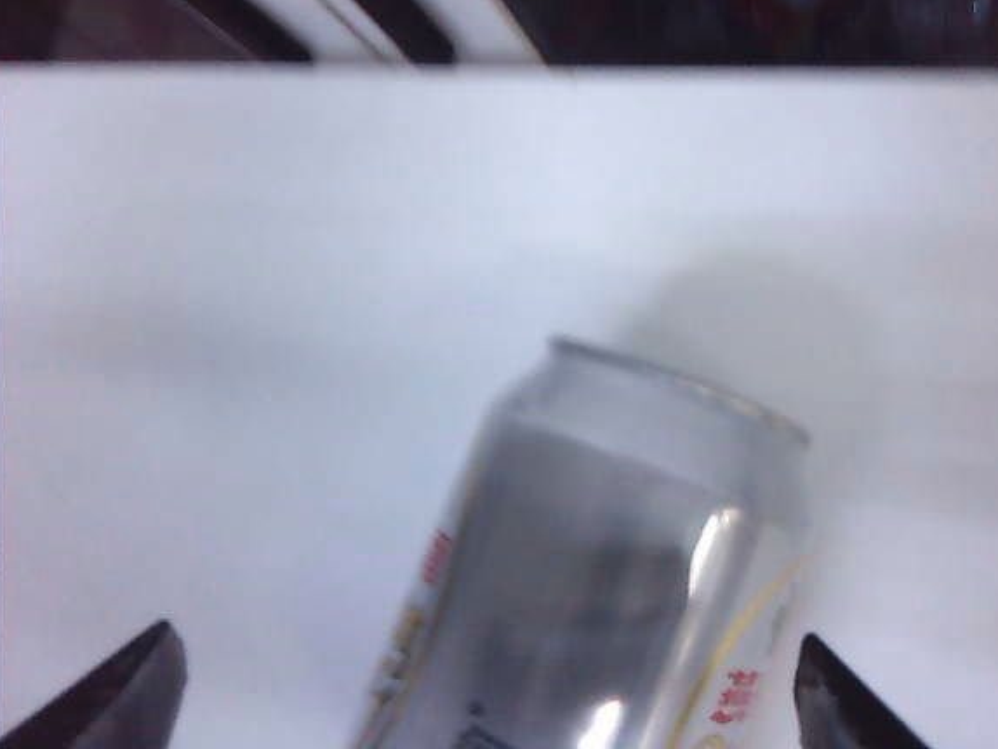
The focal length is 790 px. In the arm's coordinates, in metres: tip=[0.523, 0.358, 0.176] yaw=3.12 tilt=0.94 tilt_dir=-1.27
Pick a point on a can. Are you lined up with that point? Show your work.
Can: at (602, 591)
Spot straight below the gripper: (572, 629)
Error right in the picture ~ 0.005 m
Error up in the picture ~ 0.006 m
Picture right, in the arm's axes = (cos(yaw), sin(yaw)) = (cos(3.12), sin(3.12)) = (-1.000, 0.022)
Picture up, in the arm's axes = (-sin(yaw), cos(yaw)) = (-0.022, -1.000)
Move = error right * picture right + error up * picture up = 0.005 * (-1.000, 0.022) + 0.006 * (-0.022, -1.000) = (-0.005, -0.006) m
Target = tip + move = (0.523, 0.358) + (-0.005, -0.006) = (0.518, 0.352) m
Distance to move = sqrt((-0.005)**2 + (-0.006)**2) = 0.008 m
Lined up (within 0.02 m)? 0.008 < 0.02, so yes
